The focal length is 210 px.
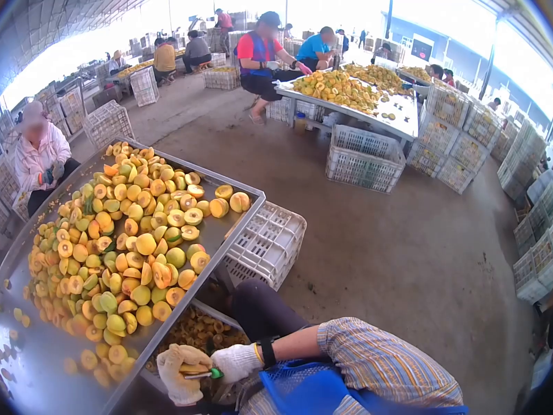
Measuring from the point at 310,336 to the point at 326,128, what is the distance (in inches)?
77.16

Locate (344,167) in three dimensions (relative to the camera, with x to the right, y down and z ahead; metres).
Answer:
(0.453, -0.261, 1.348)

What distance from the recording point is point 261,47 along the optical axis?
1.61 m

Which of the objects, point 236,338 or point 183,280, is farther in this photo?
point 236,338

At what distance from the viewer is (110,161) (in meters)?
0.92

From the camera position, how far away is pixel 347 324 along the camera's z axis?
332mm

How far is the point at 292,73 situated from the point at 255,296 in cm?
209.7

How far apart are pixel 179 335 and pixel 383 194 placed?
148.2 cm

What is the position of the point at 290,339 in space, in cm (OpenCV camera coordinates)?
(3.0, 25.9, 35.8)

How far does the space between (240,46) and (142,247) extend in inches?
72.89

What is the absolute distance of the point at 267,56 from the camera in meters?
1.62

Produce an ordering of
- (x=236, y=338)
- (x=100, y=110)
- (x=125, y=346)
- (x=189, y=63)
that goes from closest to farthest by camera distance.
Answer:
(x=125, y=346)
(x=236, y=338)
(x=100, y=110)
(x=189, y=63)

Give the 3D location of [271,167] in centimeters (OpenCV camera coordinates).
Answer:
(-3.8, -29.3, 154.3)

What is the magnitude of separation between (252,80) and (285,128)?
57.2 cm

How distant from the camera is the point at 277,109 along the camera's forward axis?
6.302 ft

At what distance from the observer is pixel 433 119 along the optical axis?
4.143ft

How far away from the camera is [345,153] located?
49.95 inches

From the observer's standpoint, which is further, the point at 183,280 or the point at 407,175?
the point at 407,175

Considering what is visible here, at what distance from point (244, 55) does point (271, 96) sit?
0.48 meters

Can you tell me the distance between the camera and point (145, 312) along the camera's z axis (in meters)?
0.44

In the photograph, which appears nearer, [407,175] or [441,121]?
[441,121]

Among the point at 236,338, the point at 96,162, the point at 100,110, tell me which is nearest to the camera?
the point at 236,338

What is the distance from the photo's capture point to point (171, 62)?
2.64 meters
